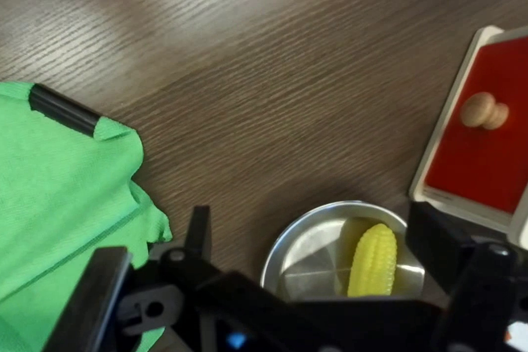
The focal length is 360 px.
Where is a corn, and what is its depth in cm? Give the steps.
Location: (374, 258)
Opposite edges: (352, 258), (396, 263)
Apparent size = √((396 - 352)² + (263 - 258)²) = 44 px
Actual size ≈ 3.6 cm
Distance from the camera = focal length × actual size / apparent size = 360 × 3.6 / 44 = 29.5 cm
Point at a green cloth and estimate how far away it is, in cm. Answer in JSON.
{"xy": [32, 197], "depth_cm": 28.5}
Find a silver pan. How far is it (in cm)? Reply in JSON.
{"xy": [310, 271], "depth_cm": 32.4}
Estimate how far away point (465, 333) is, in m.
0.074
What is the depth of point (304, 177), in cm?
30.9
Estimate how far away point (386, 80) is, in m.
0.300
